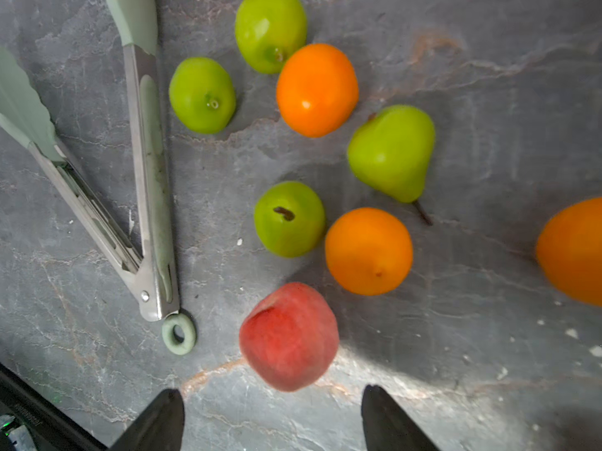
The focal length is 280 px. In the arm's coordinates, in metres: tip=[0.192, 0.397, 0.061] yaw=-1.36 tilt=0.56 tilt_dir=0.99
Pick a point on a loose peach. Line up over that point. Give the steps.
Loose peach: pixel (289, 335)
Spot straight below the gripper: (289, 380)
Offset right in the image ≈ 0.000 m
Offset up in the image ≈ 0.017 m
Image right, in the arm's axes = (cos(yaw), sin(yaw)) = (cos(-1.36), sin(-1.36)) = (0.209, -0.978)
Image up, in the arm's axes = (-sin(yaw), cos(yaw)) = (0.978, 0.209)
Move = offset right * image right + offset up * image up = 0.000 * (0.209, -0.978) + 0.017 * (0.978, 0.209) = (0.017, 0.004) m
Target = tip + move = (0.192, 0.397) + (0.017, 0.004) = (0.209, 0.401) m
Distance to move = sqrt(0.017^2 + 0.004^2) = 0.017 m
Lined up before the move (within 0.02 m)? 0.017 < 0.02, so yes
